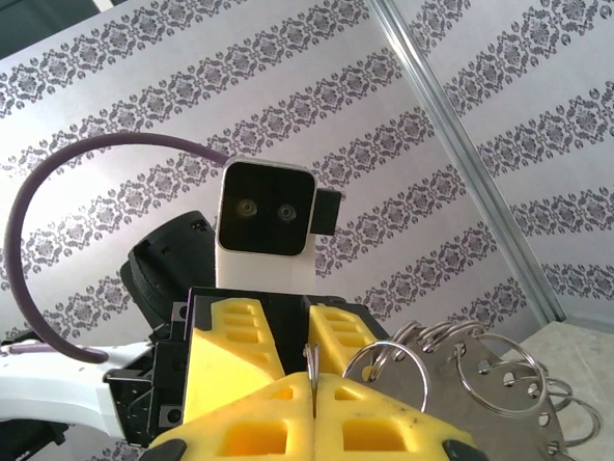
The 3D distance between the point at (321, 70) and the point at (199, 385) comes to 77.7 cm.
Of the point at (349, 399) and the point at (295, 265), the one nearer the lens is the point at (349, 399).
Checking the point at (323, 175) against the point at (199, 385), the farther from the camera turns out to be the point at (323, 175).
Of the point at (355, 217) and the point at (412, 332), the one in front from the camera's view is the point at (412, 332).
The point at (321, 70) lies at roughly 80.6 cm from the camera.
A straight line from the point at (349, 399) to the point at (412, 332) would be 4.6 cm long.
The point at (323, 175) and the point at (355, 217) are 10.3 cm apart.
